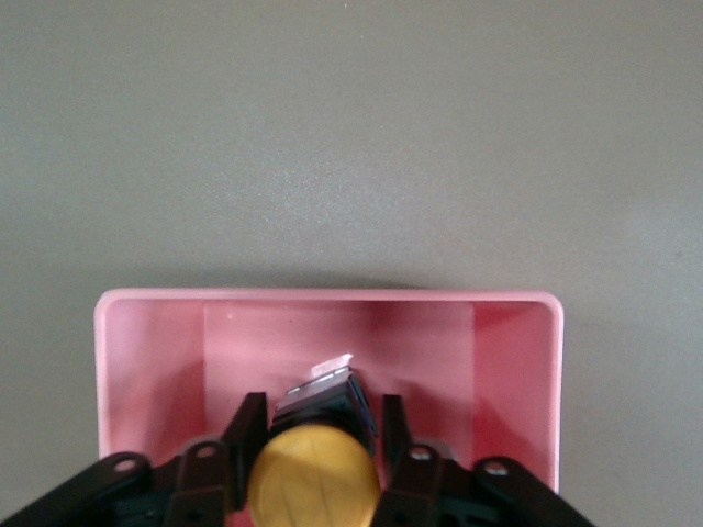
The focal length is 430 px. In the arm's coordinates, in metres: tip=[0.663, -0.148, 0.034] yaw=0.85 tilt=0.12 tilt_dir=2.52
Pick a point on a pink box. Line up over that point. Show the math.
Pink box: at (330, 296)
Where the gripper would land: (326, 419)
Error right in the picture ≈ 0.005 m
Error up in the picture ≈ 0.049 m
Picture right, in the arm's axes = (cos(yaw), sin(yaw)) = (cos(0.85), sin(0.85)) = (0.660, 0.751)
Picture up, in the arm's axes = (-sin(yaw), cos(yaw)) = (-0.751, 0.660)
Move = error right · picture right + error up · picture up = 0.005 · (0.660, 0.751) + 0.049 · (-0.751, 0.660) = (-0.033, 0.036) m
Target = tip + move = (0.663, -0.148) + (-0.033, 0.036) = (0.630, -0.112) m
Distance to move = √((-0.033)² + 0.036²) = 0.049 m
Lined up before the move (within 0.02 m)? 0.049 ≥ 0.02, so no
